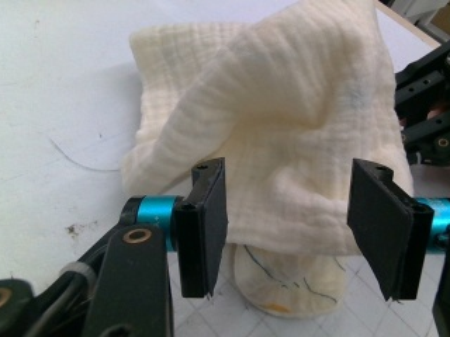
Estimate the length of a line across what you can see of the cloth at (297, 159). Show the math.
True size: about 12.7 cm
Opposite edges: (126, 189), (400, 142)
Size in the image = sqrt((400 - 126)^2 + (189 - 142)^2) = 278 px
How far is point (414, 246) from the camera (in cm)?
6.9
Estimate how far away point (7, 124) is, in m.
0.160
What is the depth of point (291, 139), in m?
0.125
